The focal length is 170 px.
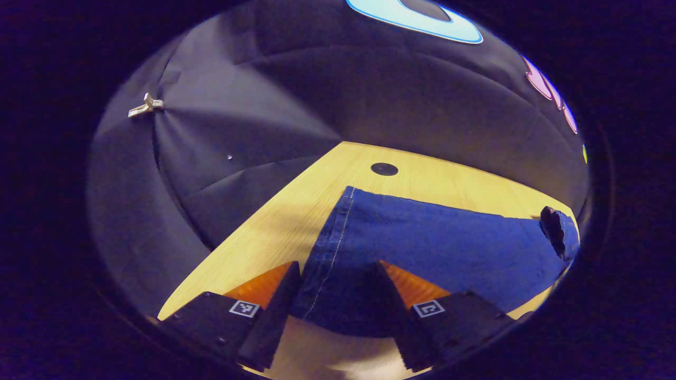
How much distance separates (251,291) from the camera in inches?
3.08

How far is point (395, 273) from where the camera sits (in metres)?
0.11

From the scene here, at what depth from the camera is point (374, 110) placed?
1.026 feet

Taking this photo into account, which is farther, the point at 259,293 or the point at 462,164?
the point at 462,164

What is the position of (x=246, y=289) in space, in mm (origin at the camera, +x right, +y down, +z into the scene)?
(-58, 69, 79)

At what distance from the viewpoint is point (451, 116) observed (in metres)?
0.25

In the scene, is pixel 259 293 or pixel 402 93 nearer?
pixel 259 293

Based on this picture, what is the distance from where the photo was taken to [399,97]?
0.27m

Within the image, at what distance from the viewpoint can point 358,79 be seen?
266 millimetres

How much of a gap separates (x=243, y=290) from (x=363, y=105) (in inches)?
15.22

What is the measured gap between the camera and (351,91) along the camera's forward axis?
0.961 ft

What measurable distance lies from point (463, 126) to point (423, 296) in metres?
0.36

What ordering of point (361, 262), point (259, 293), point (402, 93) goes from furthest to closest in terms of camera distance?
point (402, 93) → point (361, 262) → point (259, 293)

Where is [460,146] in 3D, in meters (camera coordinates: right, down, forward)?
(0.274, -0.121, 0.293)

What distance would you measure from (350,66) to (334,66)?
0.04 meters

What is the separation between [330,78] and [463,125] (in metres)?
0.30

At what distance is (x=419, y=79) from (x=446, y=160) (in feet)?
0.74

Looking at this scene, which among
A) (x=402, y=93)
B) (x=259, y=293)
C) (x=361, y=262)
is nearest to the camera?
(x=259, y=293)

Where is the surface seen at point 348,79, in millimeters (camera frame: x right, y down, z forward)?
(22, -267, 272)

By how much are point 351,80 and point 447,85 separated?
19.3cm

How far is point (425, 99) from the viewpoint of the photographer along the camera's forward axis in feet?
0.82

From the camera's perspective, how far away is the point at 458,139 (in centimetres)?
28.2

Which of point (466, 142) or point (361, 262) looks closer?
point (361, 262)
